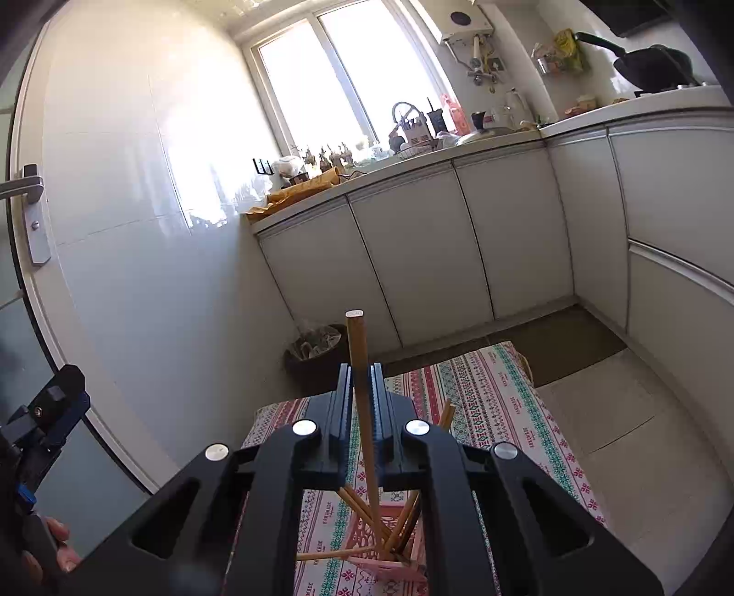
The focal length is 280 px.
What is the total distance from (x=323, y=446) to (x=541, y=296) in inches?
48.87

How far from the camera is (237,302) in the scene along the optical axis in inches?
34.69

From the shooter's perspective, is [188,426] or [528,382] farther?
[188,426]

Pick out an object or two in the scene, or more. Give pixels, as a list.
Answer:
- pink holder (395, 571)

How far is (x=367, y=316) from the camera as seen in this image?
116.4cm

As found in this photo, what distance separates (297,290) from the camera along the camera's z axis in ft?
3.813

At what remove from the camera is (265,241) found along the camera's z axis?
1097 millimetres

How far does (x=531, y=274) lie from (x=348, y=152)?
119.2 centimetres

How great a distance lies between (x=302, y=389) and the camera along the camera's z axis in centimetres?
106.6

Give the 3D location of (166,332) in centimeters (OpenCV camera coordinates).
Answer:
(-47.2, 6.9, 56.2)

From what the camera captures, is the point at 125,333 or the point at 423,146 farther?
the point at 423,146

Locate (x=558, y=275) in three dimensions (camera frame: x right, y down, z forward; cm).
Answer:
(83.2, -12.0, 98.9)

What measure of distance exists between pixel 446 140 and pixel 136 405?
1.579 metres

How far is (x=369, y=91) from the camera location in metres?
1.389

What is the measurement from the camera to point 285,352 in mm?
1070

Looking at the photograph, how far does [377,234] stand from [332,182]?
30.8cm

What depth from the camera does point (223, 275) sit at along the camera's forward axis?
2.775ft

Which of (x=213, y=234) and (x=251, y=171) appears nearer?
(x=213, y=234)
